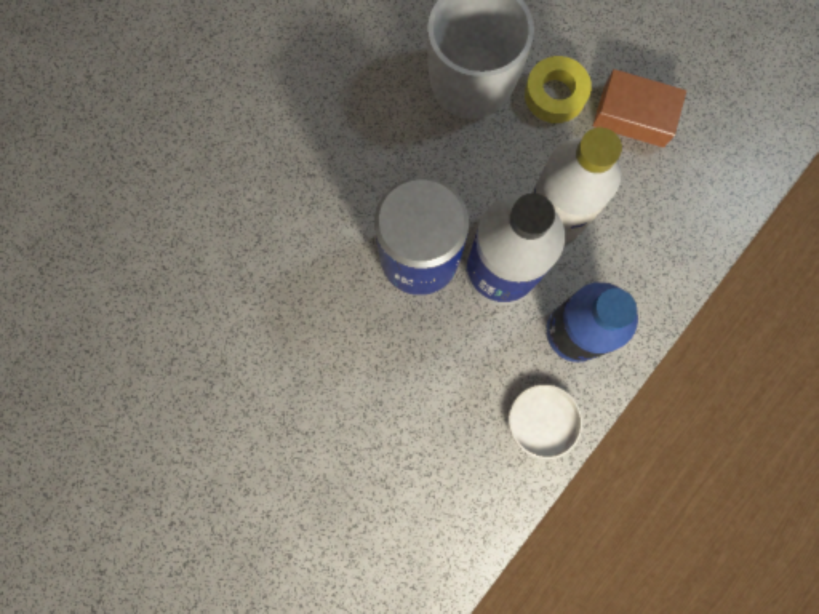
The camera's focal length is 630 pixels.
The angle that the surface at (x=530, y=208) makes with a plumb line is 90°.
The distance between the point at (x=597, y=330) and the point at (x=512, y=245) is 97mm.
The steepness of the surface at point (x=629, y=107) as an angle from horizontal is 0°.
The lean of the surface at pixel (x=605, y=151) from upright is 90°.
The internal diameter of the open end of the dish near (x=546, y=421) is 61mm.
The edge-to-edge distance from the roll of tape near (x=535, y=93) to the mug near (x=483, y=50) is 10mm.
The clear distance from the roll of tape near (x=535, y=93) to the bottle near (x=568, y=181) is 68mm.
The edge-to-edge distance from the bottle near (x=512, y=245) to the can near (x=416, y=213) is 7mm.
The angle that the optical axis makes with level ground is 79°.
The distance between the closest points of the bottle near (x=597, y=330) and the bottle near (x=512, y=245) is 28mm.
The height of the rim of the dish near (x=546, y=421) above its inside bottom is 12mm.
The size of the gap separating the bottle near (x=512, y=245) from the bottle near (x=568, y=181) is 10mm.
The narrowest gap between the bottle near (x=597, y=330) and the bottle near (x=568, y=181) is 53mm.
